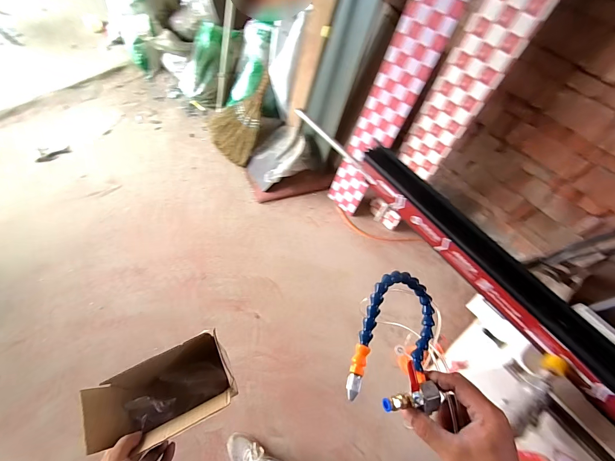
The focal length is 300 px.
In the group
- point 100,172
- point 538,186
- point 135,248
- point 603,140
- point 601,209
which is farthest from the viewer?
point 100,172

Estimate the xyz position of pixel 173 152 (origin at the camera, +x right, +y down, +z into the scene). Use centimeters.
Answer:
(-89.3, -51.5, 200.9)

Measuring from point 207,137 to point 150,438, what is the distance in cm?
197.2

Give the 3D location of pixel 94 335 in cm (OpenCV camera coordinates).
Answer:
(-101.4, 50.2, 143.9)

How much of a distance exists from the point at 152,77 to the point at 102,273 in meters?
1.597

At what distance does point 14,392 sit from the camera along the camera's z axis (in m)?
1.299

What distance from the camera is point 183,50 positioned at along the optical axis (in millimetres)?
1992

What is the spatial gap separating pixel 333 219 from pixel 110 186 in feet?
4.555

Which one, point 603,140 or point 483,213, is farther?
point 483,213

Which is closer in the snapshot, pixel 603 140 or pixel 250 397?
pixel 603 140

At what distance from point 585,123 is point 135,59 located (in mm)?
2744

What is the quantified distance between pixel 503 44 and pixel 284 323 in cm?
138.9

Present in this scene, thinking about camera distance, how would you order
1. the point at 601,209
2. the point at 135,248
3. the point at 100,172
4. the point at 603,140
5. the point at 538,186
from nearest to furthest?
the point at 603,140 < the point at 601,209 < the point at 538,186 < the point at 135,248 < the point at 100,172

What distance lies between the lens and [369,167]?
36.36 inches

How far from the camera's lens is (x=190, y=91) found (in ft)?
7.457

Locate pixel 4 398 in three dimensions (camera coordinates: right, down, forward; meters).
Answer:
(-1.301, 0.721, 1.292)

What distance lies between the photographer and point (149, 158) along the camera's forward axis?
77.32 inches

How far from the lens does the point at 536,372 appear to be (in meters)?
0.695

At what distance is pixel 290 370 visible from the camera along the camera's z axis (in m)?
1.417

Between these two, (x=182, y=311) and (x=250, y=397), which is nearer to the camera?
(x=250, y=397)

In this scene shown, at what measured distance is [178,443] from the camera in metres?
1.206

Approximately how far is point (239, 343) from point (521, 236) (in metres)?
1.501

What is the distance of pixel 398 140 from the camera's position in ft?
4.657
